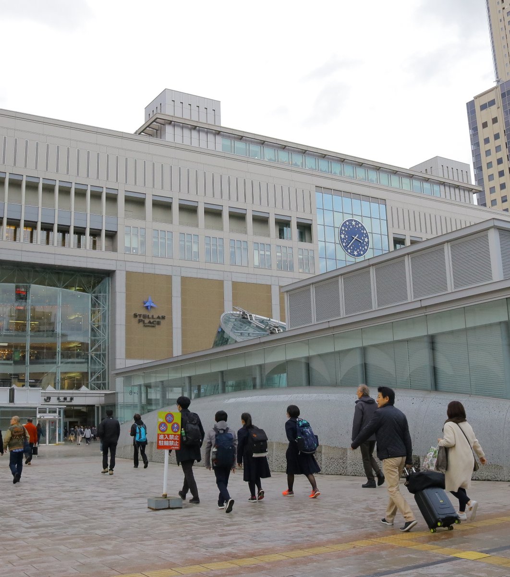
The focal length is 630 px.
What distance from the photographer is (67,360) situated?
163 feet

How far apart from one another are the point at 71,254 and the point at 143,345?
30.2 ft

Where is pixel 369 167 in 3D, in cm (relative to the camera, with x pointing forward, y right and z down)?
(7025, 1276, -1351)

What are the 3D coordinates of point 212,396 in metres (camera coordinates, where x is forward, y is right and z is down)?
(22.50, -1.54, 3.88)

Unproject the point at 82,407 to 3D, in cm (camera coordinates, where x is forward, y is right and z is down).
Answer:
(5106, -1400, 962)

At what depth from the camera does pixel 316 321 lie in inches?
846

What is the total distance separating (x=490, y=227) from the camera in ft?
52.3

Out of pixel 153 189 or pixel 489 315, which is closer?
pixel 489 315

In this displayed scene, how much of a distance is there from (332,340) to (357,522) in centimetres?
937

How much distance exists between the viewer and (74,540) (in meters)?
7.41

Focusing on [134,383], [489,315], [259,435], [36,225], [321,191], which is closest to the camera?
[259,435]

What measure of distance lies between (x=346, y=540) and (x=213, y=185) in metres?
50.7

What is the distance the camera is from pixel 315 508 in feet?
30.7

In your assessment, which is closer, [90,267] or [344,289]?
[344,289]

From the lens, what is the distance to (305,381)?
18.0 meters

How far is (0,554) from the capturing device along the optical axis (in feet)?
21.8

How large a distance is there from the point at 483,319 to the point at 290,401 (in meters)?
6.32

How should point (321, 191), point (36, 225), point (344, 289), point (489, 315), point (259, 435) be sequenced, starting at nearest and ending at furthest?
point (259, 435) < point (489, 315) < point (344, 289) < point (36, 225) < point (321, 191)

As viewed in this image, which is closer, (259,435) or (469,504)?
(469,504)

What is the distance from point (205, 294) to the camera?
54.1 metres

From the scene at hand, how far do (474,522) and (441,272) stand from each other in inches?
424

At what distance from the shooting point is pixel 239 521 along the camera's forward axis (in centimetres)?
846

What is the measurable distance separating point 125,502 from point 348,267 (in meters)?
11.5
